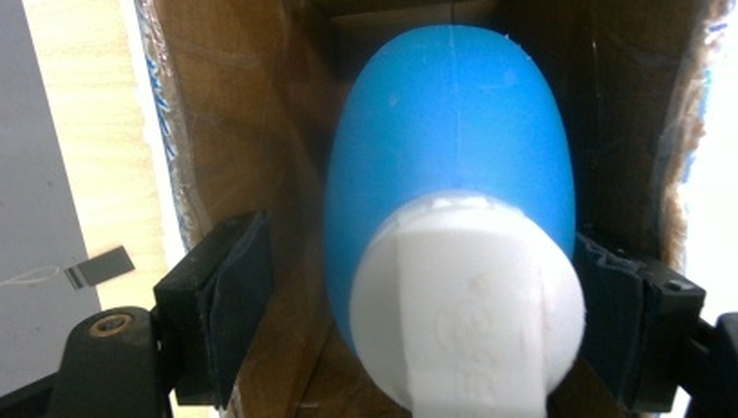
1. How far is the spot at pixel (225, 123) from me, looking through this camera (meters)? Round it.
About 0.10 metres
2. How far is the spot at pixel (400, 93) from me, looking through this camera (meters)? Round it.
About 0.07 metres
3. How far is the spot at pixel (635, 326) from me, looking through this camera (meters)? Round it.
About 0.06 metres
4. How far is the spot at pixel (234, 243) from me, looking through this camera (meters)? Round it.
About 0.08 metres
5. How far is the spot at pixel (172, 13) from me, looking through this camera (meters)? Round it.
About 0.08 metres
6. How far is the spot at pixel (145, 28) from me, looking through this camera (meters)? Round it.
About 0.08 metres
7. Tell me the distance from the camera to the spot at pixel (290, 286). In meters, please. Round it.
About 0.14 metres
